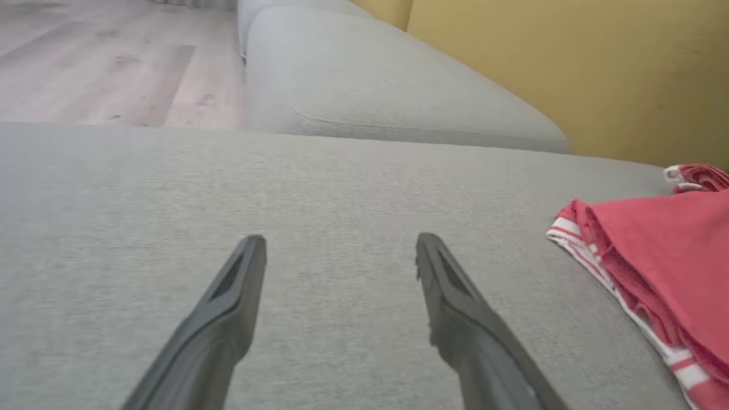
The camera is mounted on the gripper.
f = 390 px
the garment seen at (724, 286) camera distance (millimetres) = 223
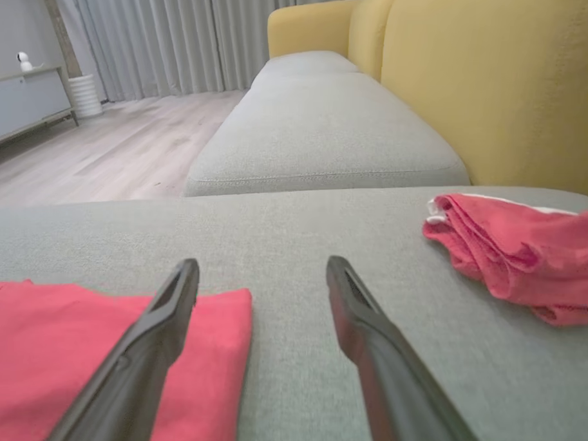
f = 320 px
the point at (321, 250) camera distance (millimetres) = 305
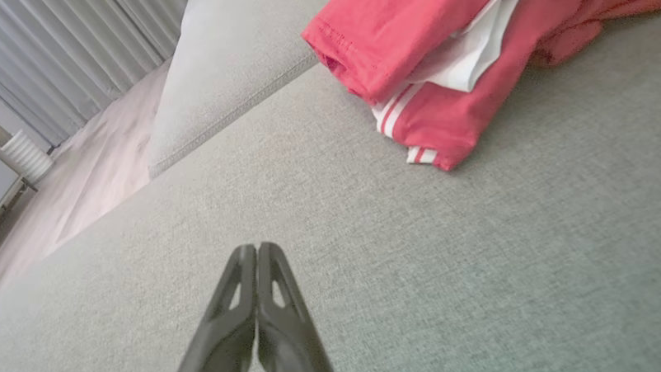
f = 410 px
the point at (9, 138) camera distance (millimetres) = 2840
